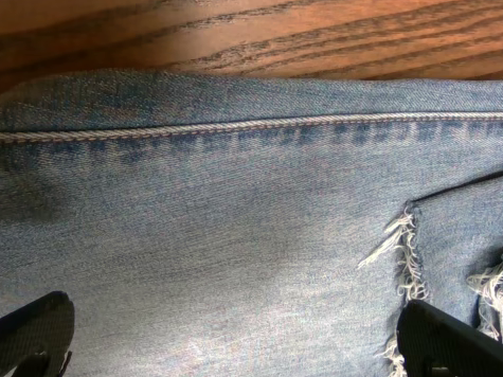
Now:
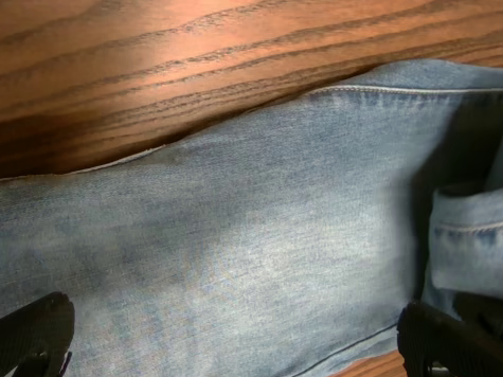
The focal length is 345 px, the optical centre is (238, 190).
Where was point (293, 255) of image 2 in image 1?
[246, 312]
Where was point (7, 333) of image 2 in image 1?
on the gripper
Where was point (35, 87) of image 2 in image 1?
out of view
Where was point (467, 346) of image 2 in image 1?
on the gripper
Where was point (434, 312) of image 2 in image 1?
on the gripper
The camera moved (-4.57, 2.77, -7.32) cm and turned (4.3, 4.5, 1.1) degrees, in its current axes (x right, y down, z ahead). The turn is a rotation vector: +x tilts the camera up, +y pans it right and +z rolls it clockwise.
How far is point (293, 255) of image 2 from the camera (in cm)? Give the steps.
Match in image 1: (246, 312)
Lens distortion: small
Corrected for the turn = (246, 312) rotated by (-4.3, -4.5, -1.1) degrees = (221, 342)
Parallax in y = 342 - 255 = 87 px
Pixels from centre = 342 - 190 = 152 px
Depth = (focal length * move down - pixels from centre * move ahead) / parallax = (345 * 2.77 - 152 * (-7.32)) / 87 = (955.65 - (-1112.64)) / 87 = 2068.29 / 87 = 23.8 cm
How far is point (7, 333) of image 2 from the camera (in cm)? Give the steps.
Match in image 1: it moves with the camera, so can't triangulate
Depth by eye ≈ 6.9 cm
